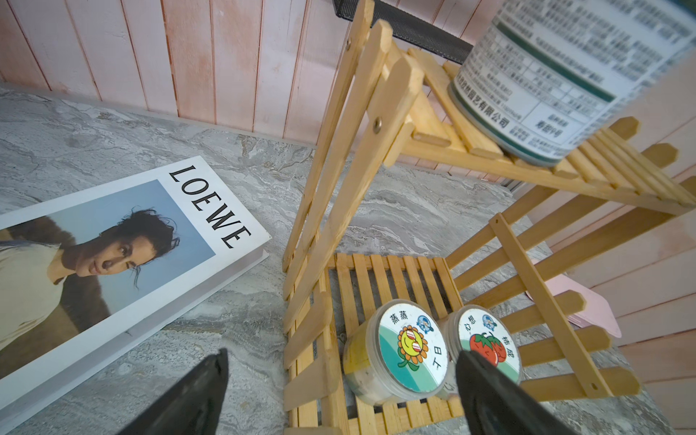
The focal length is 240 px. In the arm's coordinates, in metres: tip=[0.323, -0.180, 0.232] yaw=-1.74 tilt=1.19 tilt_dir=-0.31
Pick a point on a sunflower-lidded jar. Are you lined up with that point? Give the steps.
Sunflower-lidded jar: at (395, 351)
Spot straight below the gripper: (273, 409)
Gap right in the picture ≈ 0.088 m
Gap up in the picture ≈ 0.034 m
Picture right, in the arm's axes = (cos(yaw), sin(yaw)) = (cos(-1.74), sin(-1.74)) = (-0.168, -0.986)
Picture up, in the arm's axes = (-sin(yaw), cos(yaw)) = (0.986, -0.168)
Move = gap right · picture right + gap up · picture up = 0.088 · (-0.168, -0.986) + 0.034 · (0.986, -0.168) = (0.019, -0.092) m
Target = tip + move = (0.323, -0.180) + (0.019, -0.092) = (0.342, -0.272) m
Length of the move = √(0.019² + (-0.092)²) = 0.094 m
Lined up (within 0.02 m)? 0.094 ≥ 0.02, so no
